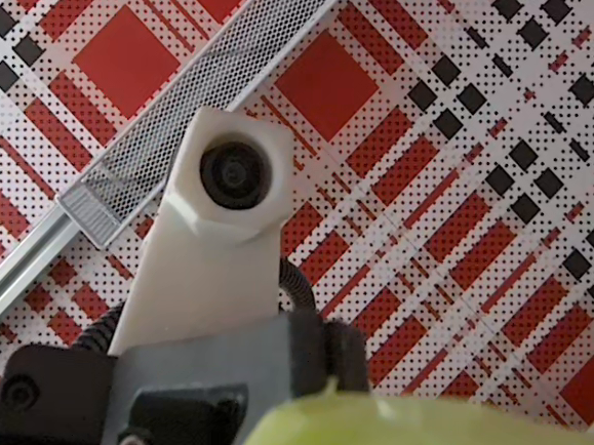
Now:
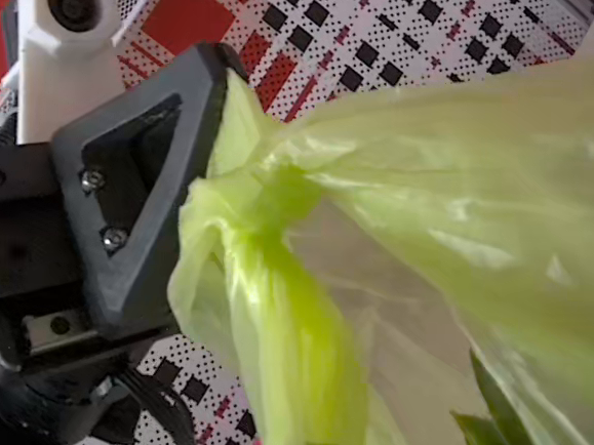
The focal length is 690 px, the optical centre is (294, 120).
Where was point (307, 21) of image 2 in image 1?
[458, 105]
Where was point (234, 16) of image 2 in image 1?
[377, 87]
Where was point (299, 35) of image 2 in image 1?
[446, 119]
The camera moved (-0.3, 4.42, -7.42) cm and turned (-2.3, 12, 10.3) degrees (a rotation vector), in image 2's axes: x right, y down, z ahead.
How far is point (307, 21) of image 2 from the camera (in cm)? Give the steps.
In image 1: (458, 105)
Lens distortion: small, but non-square pixels can throw off triangulation
Depth by eye: about 72.8 cm
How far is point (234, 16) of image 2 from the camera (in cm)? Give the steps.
In image 1: (377, 87)
Lens distortion: small, but non-square pixels can throw off triangulation
Depth by eye: about 70.9 cm
